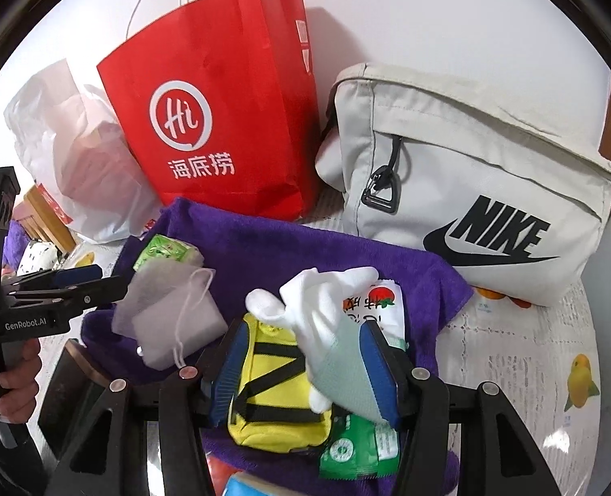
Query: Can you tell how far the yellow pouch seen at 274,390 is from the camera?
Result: ~15.0 cm
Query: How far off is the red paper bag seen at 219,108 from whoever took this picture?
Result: ~19.7 cm
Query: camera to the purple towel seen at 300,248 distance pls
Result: ~25.0 cm
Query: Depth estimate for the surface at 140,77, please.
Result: ~17.3 cm
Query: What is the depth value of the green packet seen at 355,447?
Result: ~11.8 cm
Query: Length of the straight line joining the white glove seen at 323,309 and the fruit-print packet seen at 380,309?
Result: ~6.5 cm
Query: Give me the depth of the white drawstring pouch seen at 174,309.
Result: ~18.5 cm
